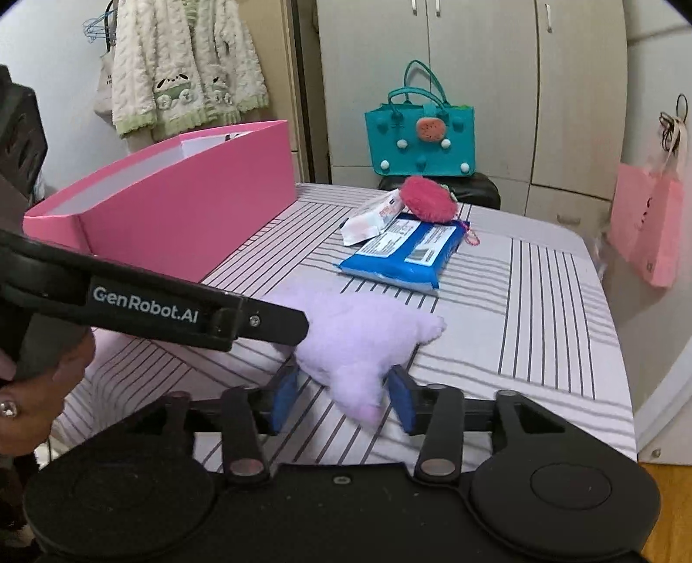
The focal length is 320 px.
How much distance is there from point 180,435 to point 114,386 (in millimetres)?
176

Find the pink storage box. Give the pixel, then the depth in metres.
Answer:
[181, 207], 0.238 metres

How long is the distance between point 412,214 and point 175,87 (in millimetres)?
893

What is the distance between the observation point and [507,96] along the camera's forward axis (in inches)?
31.62

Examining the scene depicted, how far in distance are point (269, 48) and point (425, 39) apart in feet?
1.933

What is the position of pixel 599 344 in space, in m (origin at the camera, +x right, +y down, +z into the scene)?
(0.194, 0.044, 0.187)

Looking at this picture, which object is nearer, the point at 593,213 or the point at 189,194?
the point at 189,194

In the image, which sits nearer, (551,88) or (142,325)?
(142,325)

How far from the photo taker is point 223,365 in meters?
0.196

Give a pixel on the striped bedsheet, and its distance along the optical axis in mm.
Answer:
(542, 295), 239 mm

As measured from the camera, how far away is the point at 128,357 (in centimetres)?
20.2

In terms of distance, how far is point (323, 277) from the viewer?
0.273 metres

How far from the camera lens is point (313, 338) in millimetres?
157

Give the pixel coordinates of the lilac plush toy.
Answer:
[359,342]

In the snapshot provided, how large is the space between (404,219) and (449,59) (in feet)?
2.697

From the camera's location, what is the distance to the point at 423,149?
832 millimetres

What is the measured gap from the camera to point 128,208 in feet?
0.620

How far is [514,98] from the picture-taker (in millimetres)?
800

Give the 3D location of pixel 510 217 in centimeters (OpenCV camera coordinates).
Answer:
(20.5, -8.2, 36.5)

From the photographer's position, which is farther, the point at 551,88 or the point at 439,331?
the point at 551,88
